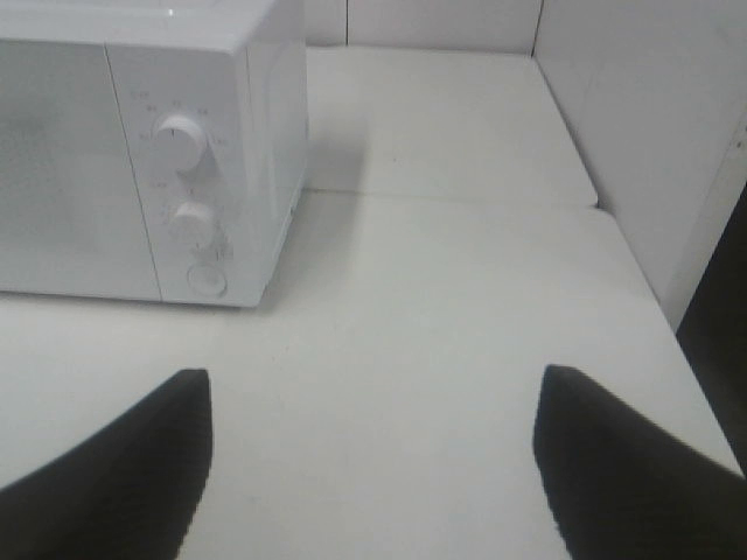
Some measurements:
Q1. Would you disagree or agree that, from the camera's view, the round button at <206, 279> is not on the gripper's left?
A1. Disagree.

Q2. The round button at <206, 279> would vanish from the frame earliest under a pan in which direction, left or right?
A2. Right.

